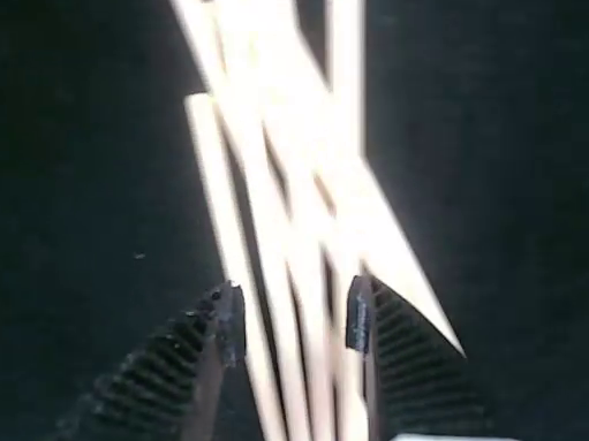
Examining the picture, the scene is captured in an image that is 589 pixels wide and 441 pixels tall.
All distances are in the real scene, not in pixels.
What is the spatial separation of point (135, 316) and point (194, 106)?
58 millimetres

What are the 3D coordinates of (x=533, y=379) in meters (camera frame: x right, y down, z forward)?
(0.068, 0.046, 0.147)

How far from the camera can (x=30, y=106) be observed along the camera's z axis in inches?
4.85

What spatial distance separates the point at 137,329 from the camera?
0.458 ft

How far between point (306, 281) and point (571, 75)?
0.081 metres

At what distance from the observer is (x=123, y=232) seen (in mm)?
132

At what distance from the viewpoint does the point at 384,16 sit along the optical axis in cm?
11.9

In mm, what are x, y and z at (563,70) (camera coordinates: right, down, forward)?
(64, -36, 124)

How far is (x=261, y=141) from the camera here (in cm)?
12.3

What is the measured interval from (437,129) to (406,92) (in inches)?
0.47

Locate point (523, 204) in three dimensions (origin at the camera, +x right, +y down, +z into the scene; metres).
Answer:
(0.059, -0.004, 0.133)

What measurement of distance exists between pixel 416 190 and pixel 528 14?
0.155 ft

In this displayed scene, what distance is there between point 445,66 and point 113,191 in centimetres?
8.5

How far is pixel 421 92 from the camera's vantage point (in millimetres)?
125

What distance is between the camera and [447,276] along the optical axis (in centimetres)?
13.8

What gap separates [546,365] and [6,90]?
15.7 centimetres

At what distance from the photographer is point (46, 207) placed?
0.130 m

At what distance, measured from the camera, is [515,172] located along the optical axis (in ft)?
0.428
